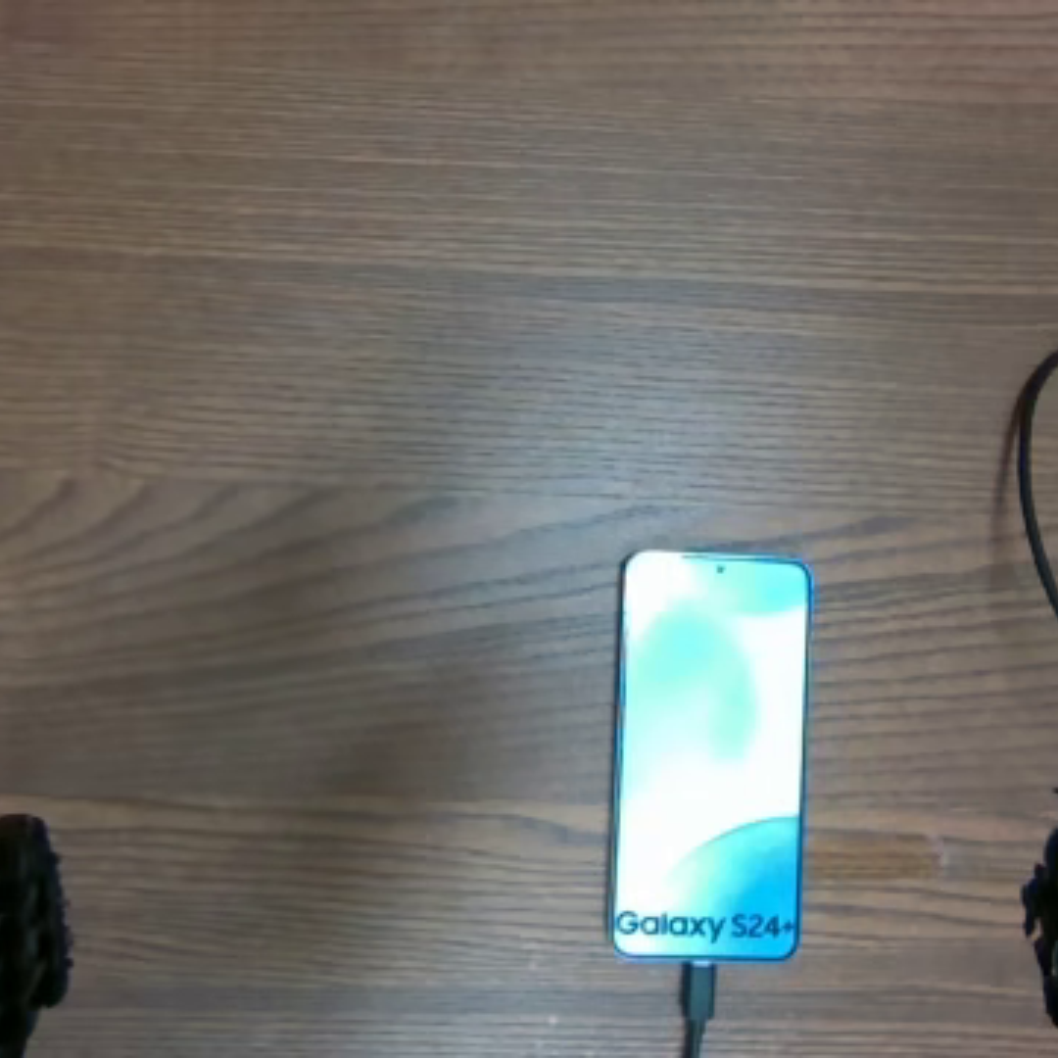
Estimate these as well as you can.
Confirm or deny: the phone at pixel (712, 756) is wider than 4 cm.
[A] No
[B] Yes
[B] Yes
Checking: how far is the phone at pixel (712, 756) from my camera right now?
[A] 37.2 cm
[B] 81.6 cm
[C] 17.0 cm
[A] 37.2 cm
